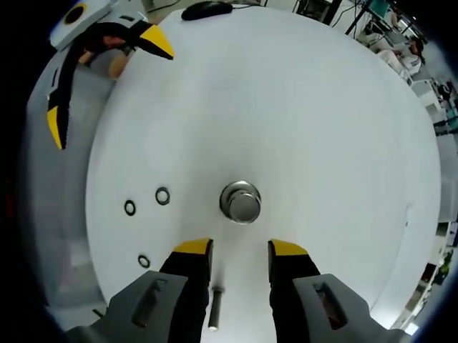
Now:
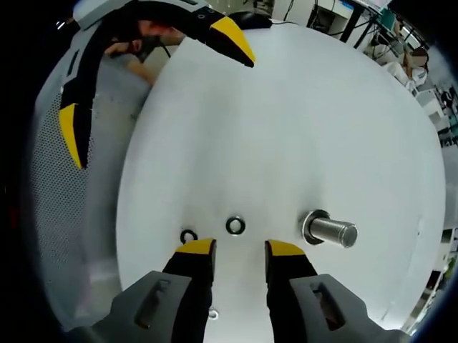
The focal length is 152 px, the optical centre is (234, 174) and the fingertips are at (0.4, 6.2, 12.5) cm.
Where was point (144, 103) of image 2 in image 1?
[110, 96]
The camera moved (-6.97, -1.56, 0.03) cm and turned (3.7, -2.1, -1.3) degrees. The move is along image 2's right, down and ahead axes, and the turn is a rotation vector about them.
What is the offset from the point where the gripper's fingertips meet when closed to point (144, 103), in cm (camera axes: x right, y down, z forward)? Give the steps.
Match in image 1: (110, 96)
Lens distortion: too large to triangulate
Depth by eye ≈ 17.4 cm
Right of the camera ≈ -12.9 cm
Down from the camera ≈ -10.3 cm
From the fingertips = (right, down, depth) - fingertips = (-12.9, -10.3, 17.4) - (0.4, 6.2, 12.5) = (-13.3, -16.5, 4.9) cm
Between the fingers? no
